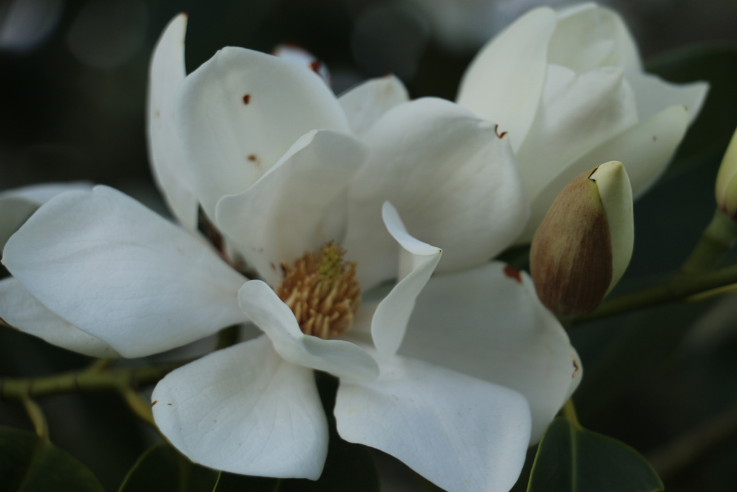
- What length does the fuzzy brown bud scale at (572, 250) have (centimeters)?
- 2.2 centimeters.
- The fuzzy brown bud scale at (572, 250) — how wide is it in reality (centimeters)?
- 1.2 centimeters.
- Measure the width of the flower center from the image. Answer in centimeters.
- 1.5 centimeters.
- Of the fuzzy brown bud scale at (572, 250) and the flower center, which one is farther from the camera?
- The flower center.
